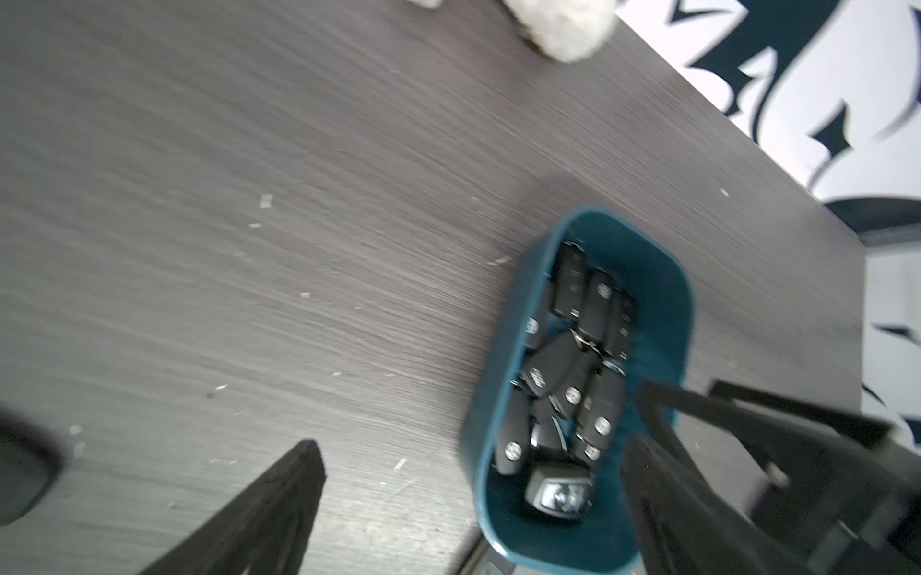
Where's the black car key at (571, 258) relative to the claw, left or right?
Right
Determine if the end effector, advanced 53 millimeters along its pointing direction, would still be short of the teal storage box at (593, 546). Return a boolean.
True
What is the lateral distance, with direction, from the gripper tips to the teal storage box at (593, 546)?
Right 100 millimeters
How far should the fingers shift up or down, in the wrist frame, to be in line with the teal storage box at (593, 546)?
Down 205 millimeters
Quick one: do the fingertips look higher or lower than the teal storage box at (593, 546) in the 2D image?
Higher
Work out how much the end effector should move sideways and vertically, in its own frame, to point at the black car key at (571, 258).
Right 98 millimeters, down 32 millimeters
